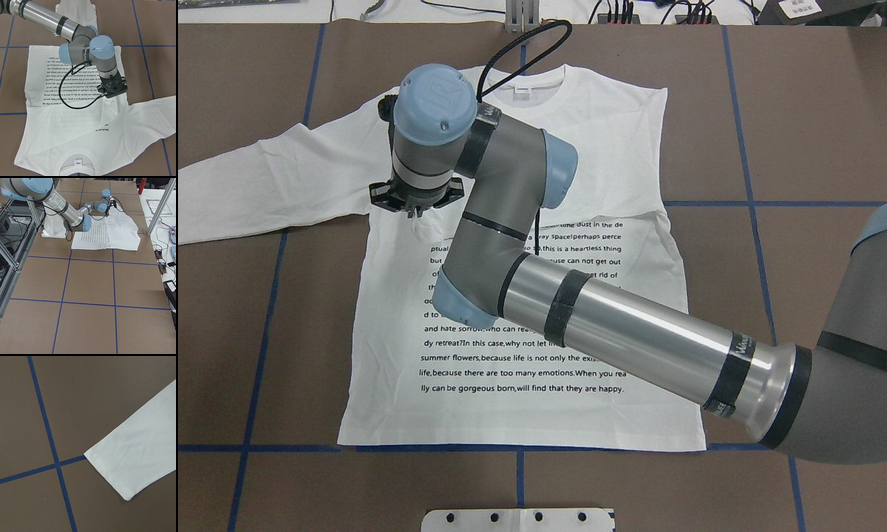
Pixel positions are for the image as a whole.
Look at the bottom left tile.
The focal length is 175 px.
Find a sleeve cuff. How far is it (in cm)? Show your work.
Pixel: (113, 472)
Edges: (87, 450), (131, 497)
Apparent span = √((131 − 87)² + (497 − 450)²) = 64 px
Actual span ≈ 12.8 cm
Depth = focal length × actual span ÷ apparent span = 175 × 12.8 ÷ 64 = 35.0 cm
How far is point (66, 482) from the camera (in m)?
0.359
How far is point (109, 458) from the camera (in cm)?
36.5
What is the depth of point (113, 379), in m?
0.395
